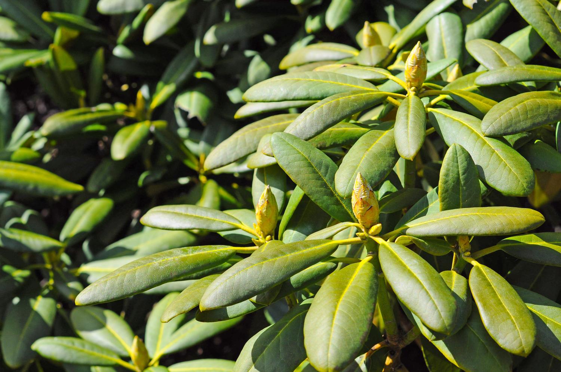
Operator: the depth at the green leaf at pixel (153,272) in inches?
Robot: That's 19.3 in.
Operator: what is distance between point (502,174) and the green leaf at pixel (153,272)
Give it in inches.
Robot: It's about 9.1 in.
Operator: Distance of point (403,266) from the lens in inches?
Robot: 17.8 in from the camera.
